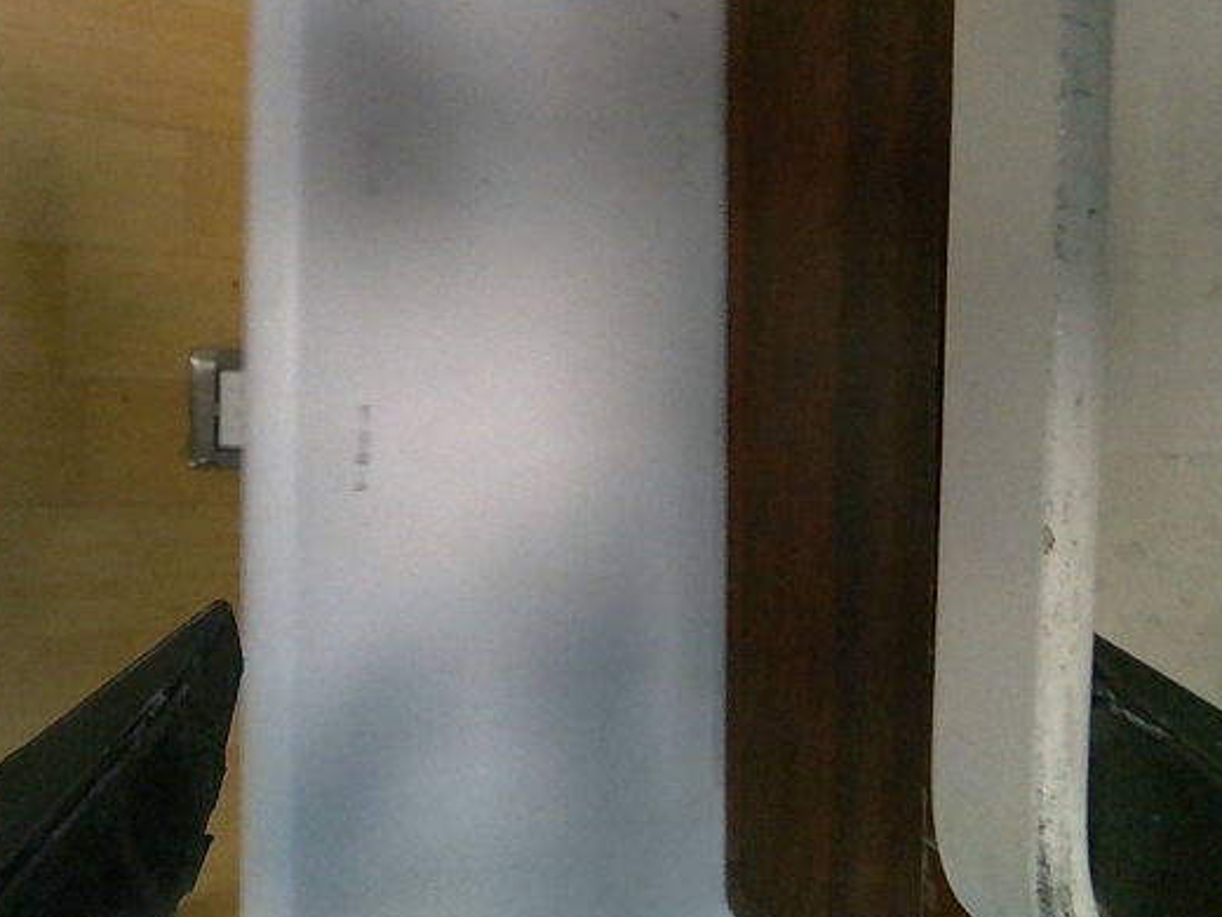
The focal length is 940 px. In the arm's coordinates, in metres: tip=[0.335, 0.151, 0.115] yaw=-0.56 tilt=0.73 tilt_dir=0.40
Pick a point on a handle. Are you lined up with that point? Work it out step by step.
Handle: at (1014, 433)
Where the gripper would land if it went straight down: (302, 535)
Gap right in the image ≈ 0.027 m
Gap up in the image ≈ 0.021 m
Image right, in the arm's axes = (cos(yaw), sin(yaw)) = (cos(-0.56), sin(-0.56)) = (0.847, -0.531)
Image up, in the arm's axes = (-sin(yaw), cos(yaw)) = (0.531, 0.847)
Move = gap right × image right + gap up × image up = 0.027 × (0.847, -0.531) + 0.021 × (0.531, 0.847) = (0.034, 0.003) m
New position = tip + move = (0.335, 0.151) + (0.034, 0.003) = (0.369, 0.154) m
Length of the move = √(0.034² + 0.003²) = 0.034 m
Lined up (within 0.02 m)? 0.034 ≥ 0.02, so no
